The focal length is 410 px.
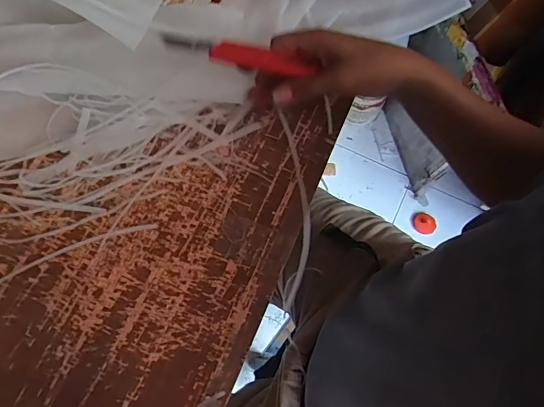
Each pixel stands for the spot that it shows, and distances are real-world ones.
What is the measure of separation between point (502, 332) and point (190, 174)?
33.7 centimetres

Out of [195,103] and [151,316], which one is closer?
[151,316]

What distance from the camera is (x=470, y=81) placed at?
104.9cm

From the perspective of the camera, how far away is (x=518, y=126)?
44.6 cm

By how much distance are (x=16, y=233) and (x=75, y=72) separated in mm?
189

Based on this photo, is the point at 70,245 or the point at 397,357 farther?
the point at 70,245

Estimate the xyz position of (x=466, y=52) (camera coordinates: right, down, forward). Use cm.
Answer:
(51.0, -39.5, 106.9)

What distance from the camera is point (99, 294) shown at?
0.422 metres

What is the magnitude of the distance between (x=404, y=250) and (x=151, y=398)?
1.348 ft

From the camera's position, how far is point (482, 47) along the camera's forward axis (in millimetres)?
1083

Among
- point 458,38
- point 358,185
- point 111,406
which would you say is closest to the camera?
point 111,406

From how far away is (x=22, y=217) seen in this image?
443 mm

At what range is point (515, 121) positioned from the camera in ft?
1.460

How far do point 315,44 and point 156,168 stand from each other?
0.220 meters

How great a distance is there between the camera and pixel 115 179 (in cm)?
46.1

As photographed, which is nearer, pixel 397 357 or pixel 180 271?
pixel 397 357

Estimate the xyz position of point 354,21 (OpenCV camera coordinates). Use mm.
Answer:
(108, -239, 535)

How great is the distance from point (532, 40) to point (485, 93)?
0.657 feet

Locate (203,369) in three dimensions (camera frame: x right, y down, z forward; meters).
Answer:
(-0.068, 0.165, 0.405)

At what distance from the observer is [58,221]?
0.444 meters

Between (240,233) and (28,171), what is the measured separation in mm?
247

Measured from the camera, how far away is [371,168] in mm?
1471

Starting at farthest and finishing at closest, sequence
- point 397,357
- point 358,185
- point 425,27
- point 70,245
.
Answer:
point 358,185
point 425,27
point 70,245
point 397,357
